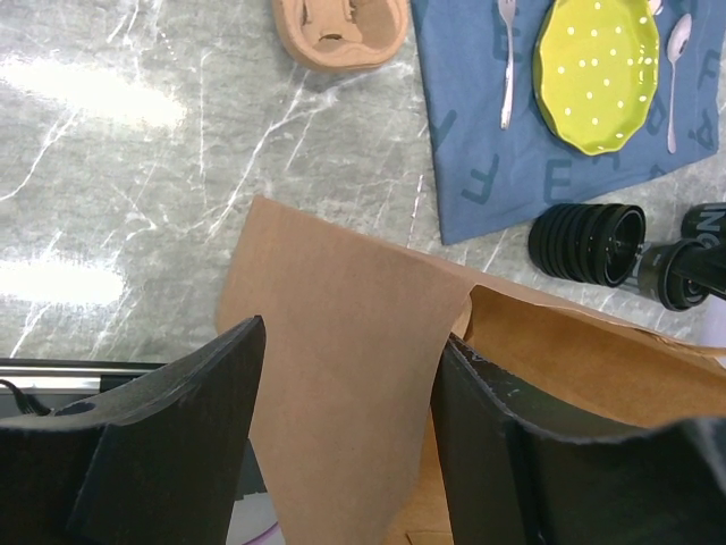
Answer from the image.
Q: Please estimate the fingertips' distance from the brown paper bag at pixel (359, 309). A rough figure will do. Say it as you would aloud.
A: Two centimetres
